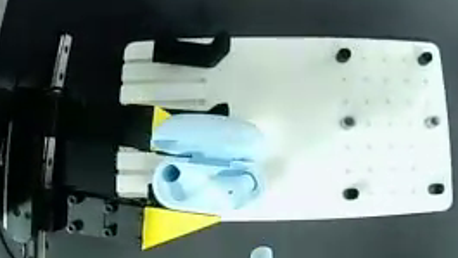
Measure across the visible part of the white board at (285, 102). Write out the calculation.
Physical size ≈ 15.6 cm
Opposite edges: (284, 39), (287, 219)
Size in pixels = √((287 - 284)² + (219 - 39)²) = 180 px
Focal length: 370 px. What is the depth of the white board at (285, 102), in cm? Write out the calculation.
Depth = focal length · physical size / size in pixels = 370 · 15.6 / 180 = 32.1 cm
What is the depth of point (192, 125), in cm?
14.9
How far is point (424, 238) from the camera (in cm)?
30.9
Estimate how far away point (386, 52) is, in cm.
32.4
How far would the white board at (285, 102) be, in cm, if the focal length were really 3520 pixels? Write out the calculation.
Depth = focal length · physical size / size in pixels = 3520 · 15.6 / 180 = 305.1 cm
